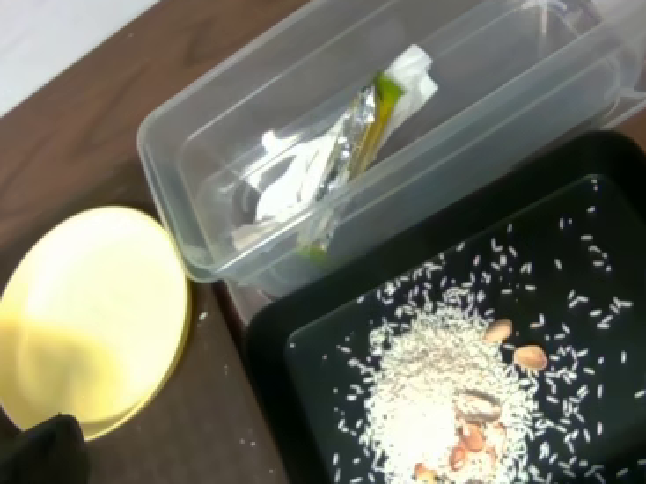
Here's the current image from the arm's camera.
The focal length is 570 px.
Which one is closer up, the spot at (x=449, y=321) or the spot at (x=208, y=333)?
The spot at (x=449, y=321)
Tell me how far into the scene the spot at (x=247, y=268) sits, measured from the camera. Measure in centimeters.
34.2cm
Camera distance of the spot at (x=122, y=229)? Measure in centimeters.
47.5cm
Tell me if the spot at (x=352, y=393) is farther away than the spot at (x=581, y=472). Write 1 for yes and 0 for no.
1
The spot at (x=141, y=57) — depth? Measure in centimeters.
56.0cm
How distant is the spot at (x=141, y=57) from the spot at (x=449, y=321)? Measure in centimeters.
39.4cm
